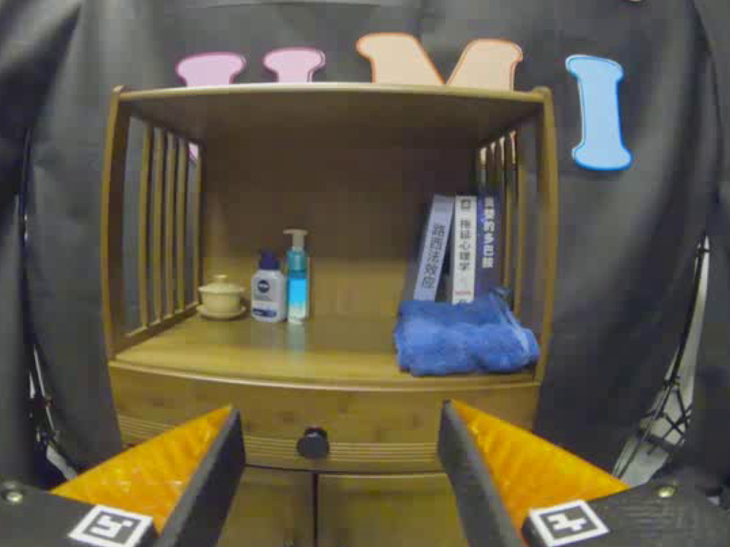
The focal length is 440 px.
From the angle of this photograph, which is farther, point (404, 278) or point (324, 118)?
point (404, 278)

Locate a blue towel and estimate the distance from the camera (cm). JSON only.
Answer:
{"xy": [463, 337], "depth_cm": 51.3}

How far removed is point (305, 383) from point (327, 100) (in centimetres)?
40.4

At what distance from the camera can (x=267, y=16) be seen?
75.5 cm

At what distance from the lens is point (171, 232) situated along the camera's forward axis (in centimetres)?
68.9

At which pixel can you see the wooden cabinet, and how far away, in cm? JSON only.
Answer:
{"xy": [328, 333], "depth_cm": 70.2}

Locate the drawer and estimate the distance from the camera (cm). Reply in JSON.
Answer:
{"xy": [324, 431], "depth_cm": 49.8}

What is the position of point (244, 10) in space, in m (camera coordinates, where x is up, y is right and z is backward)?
(0.628, -0.250, -0.748)

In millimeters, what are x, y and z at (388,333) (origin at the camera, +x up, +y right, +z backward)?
(-112, 38, -712)

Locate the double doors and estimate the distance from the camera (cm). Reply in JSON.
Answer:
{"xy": [324, 539], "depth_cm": 52.9}

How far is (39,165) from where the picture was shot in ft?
2.361

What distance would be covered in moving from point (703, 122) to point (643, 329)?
2.102 ft

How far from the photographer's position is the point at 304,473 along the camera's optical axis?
0.510 meters

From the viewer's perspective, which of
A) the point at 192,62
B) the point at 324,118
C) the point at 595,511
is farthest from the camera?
the point at 192,62

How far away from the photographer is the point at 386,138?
28.94 inches

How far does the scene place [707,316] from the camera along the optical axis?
92.9 cm

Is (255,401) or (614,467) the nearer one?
(255,401)

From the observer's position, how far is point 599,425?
3.337ft

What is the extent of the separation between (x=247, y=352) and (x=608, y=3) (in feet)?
3.931

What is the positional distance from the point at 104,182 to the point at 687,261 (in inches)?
48.24

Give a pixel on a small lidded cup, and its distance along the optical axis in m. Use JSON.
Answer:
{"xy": [221, 295], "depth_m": 0.745}

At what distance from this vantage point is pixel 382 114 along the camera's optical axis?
1.927ft
